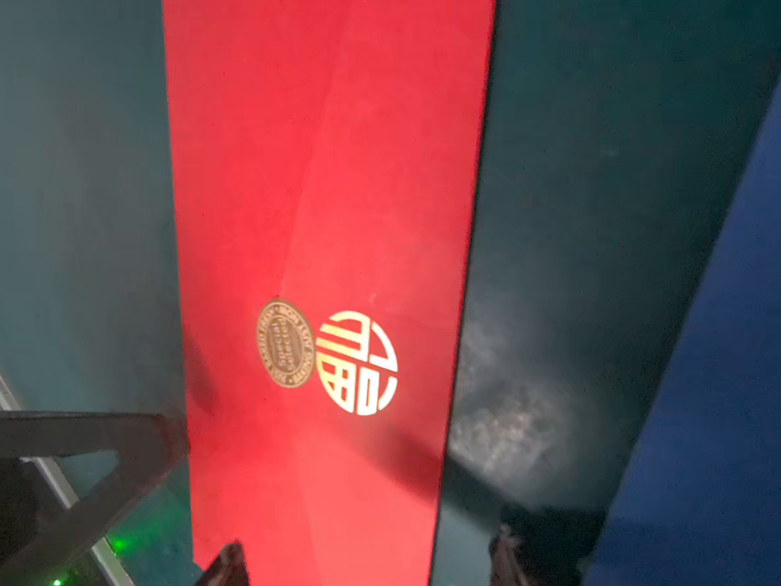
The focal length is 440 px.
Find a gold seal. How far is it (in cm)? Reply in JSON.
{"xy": [285, 335], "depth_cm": 12.7}
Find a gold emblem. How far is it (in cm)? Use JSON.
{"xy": [358, 373], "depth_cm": 11.3}
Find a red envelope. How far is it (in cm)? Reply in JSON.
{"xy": [328, 41], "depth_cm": 9.9}
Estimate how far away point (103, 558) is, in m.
0.25
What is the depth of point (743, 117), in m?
0.06
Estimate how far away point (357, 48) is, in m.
0.10
